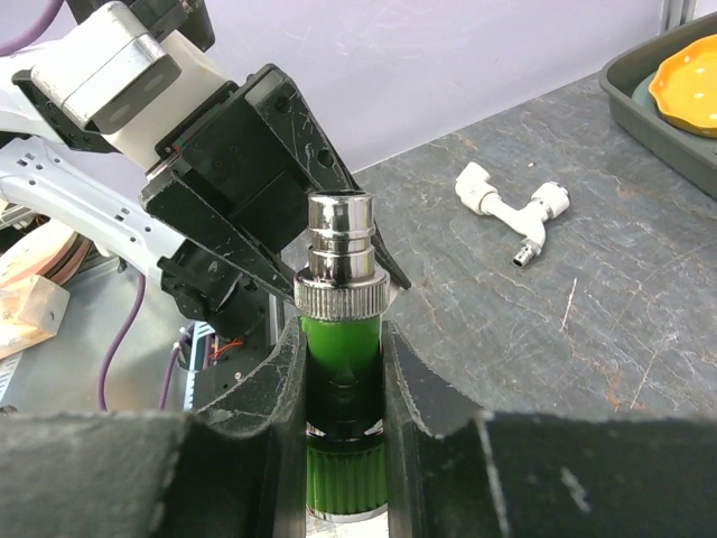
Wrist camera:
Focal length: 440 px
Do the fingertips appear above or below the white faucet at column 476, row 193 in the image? below
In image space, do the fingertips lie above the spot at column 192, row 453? yes
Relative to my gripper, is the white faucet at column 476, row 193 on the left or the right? right
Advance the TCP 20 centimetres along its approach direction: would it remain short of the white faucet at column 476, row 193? yes
